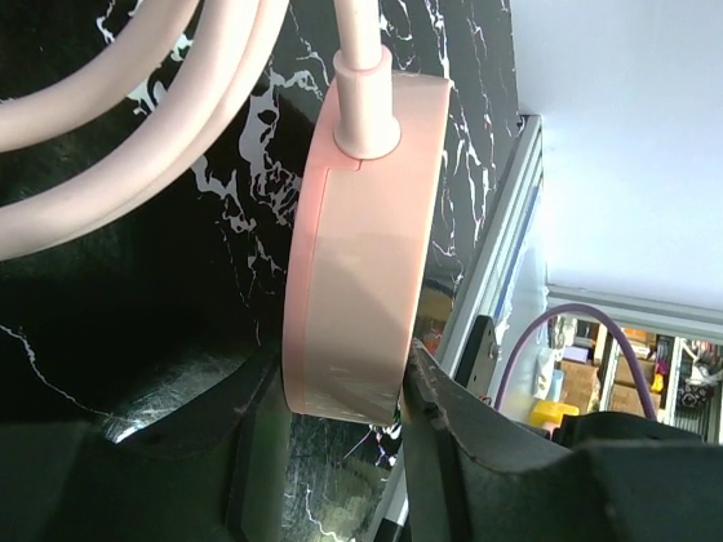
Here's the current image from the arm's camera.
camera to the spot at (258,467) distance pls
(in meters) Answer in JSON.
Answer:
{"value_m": 0.089}
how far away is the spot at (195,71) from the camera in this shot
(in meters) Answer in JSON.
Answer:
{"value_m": 0.073}
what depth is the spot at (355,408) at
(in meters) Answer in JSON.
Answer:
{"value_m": 0.124}
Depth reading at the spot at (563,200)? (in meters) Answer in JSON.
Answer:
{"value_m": 0.561}
